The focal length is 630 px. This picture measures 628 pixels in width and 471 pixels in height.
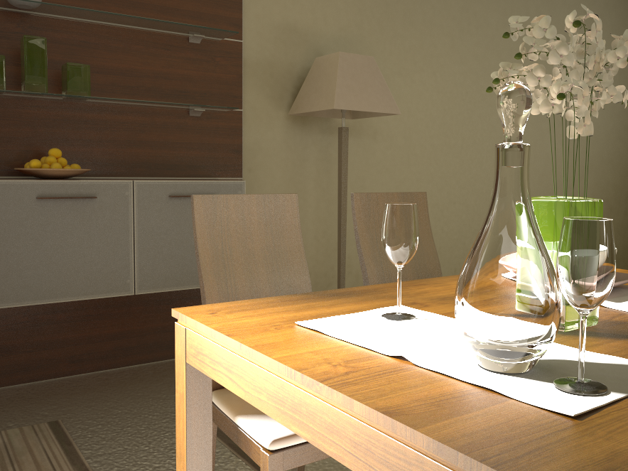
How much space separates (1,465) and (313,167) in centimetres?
247

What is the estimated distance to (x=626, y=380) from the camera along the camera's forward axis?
35.2 inches

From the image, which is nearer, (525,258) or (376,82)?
(525,258)

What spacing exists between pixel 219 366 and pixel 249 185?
2.75 metres

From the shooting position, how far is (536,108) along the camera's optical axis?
48.9 inches

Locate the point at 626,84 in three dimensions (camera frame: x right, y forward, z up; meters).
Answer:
(3.04, 6.04, 1.47)

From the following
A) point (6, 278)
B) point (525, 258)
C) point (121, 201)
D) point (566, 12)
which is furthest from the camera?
point (566, 12)

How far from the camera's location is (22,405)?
2.94 m

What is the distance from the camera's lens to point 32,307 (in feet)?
10.6

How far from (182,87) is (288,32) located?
0.83 meters

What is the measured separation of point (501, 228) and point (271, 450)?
852 mm

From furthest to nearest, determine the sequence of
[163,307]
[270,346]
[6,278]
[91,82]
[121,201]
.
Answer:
[163,307], [91,82], [121,201], [6,278], [270,346]

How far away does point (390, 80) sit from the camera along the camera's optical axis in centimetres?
441

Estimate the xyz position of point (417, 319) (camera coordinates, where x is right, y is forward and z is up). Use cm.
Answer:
(21, 127, -17)

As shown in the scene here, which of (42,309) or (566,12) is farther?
(566,12)

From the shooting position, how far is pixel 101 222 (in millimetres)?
3027

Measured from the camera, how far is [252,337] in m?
1.13

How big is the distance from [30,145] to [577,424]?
302cm

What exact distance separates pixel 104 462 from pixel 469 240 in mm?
3411

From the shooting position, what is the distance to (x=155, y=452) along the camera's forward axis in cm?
246

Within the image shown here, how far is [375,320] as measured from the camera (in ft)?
4.08

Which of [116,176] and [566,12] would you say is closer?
[116,176]

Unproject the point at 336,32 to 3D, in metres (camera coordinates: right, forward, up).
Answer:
(0.15, 4.13, 1.34)
